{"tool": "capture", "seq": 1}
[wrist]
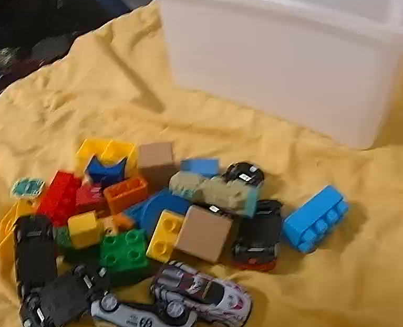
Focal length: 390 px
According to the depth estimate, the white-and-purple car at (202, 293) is 20.4 cm from the camera.
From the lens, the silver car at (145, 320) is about 20.0 cm away.
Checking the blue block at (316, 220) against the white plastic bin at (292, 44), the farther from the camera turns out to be the white plastic bin.
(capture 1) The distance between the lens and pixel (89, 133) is 36.3 cm.
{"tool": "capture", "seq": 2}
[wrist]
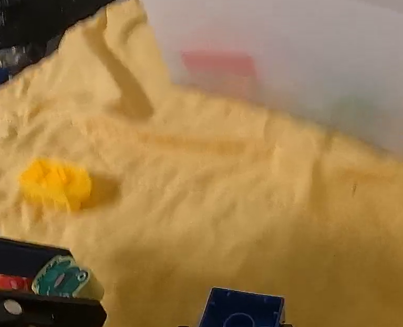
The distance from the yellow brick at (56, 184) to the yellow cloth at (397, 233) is 20.5 cm.
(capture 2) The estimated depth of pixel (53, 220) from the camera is 23.9 cm.
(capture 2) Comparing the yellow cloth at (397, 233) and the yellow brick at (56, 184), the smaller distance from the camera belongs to the yellow cloth.
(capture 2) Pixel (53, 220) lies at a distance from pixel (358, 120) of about 20.5 cm.
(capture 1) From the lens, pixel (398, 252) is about 24.4 cm away.
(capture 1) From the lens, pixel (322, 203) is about 25.3 cm away.
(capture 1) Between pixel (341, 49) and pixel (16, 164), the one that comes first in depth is pixel (341, 49).
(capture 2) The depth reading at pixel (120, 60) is 38.5 cm.
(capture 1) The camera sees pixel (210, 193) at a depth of 26.1 cm.
